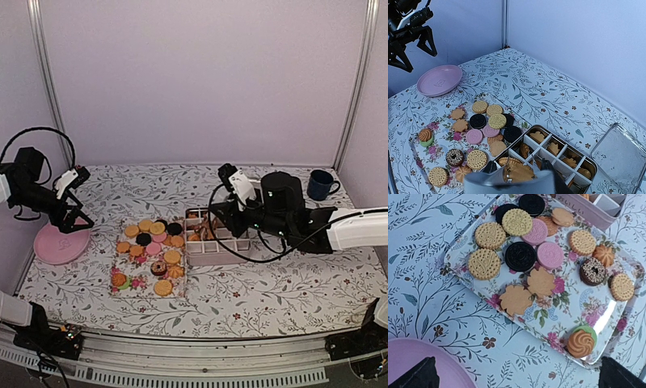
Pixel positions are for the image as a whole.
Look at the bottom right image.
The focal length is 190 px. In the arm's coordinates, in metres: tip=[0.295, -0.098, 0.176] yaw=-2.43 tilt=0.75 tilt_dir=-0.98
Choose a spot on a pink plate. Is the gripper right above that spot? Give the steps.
Pink plate: pixel (390, 377)
Going straight down, the gripper lands at: (504, 346)
Gap right in the picture ~ -0.174 m
Gap up in the picture ~ -0.063 m
Picture right, in the arm's axes = (cos(yaw), sin(yaw)) = (cos(-2.43), sin(-2.43)) = (-0.757, -0.653)
Picture up, in the arm's axes = (-sin(yaw), cos(yaw)) = (0.653, -0.757)
Move = gap right * picture right + gap up * picture up = -0.174 * (-0.757, -0.653) + (-0.063) * (0.653, -0.757) = (0.091, 0.161) m
New position = tip + move = (0.295, -0.098) + (0.091, 0.161) = (0.386, 0.063) m
Distance to move = sqrt(0.091**2 + 0.161**2) = 0.185 m
Lined up (within 0.02 m)? 0.185 >= 0.02, so no
